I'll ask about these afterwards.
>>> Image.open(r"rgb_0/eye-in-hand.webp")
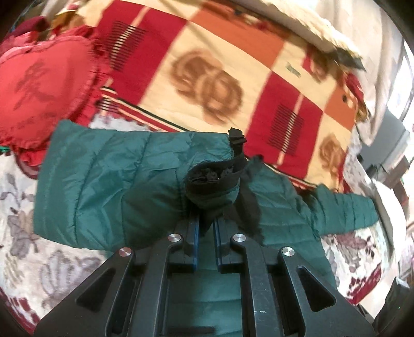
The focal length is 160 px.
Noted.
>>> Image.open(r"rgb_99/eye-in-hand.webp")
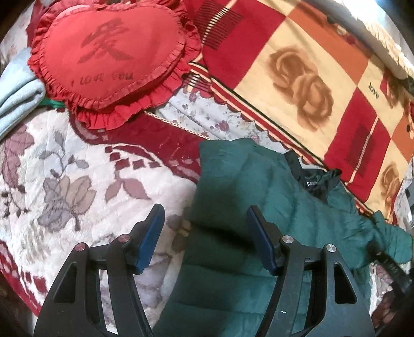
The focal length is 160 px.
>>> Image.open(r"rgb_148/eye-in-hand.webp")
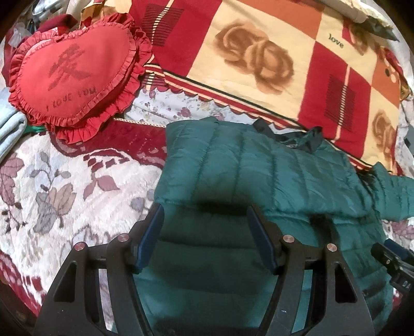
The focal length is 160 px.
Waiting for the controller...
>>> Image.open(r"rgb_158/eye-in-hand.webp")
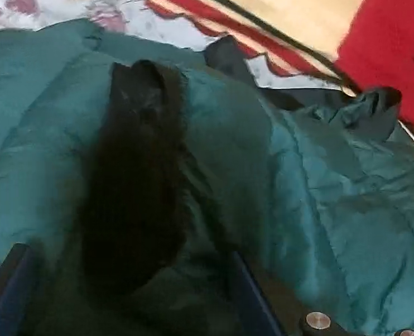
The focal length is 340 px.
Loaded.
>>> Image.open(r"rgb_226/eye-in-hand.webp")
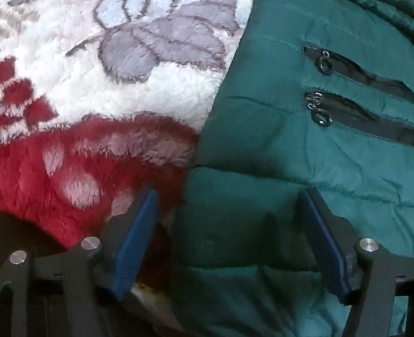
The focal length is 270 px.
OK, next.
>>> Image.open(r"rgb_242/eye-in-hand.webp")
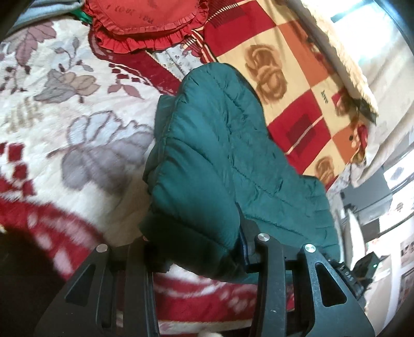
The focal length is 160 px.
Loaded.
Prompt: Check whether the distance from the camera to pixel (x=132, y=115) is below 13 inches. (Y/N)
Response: Y

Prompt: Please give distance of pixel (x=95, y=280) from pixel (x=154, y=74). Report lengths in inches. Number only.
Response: 17.0

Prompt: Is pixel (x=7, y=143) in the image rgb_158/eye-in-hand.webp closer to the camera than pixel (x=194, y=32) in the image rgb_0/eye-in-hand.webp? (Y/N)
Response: Y

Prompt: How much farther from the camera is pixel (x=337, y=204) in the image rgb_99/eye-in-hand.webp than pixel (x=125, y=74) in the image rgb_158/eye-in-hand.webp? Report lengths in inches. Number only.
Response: 6.4

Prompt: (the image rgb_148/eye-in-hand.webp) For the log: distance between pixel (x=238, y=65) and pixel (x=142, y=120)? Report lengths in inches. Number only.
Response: 10.4

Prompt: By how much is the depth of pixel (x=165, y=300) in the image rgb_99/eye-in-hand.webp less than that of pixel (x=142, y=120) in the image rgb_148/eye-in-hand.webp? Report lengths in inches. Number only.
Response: 9.2

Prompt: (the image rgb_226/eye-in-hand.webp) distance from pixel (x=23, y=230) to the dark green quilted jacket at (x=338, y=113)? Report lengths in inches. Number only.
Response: 7.8

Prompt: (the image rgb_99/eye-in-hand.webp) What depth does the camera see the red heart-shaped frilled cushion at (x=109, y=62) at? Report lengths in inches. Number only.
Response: 8.5

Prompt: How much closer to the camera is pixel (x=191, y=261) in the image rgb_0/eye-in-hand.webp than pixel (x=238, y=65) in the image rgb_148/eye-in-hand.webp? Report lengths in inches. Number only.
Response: 9.2

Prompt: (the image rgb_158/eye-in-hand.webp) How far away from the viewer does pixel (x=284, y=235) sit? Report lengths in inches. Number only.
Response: 4.9

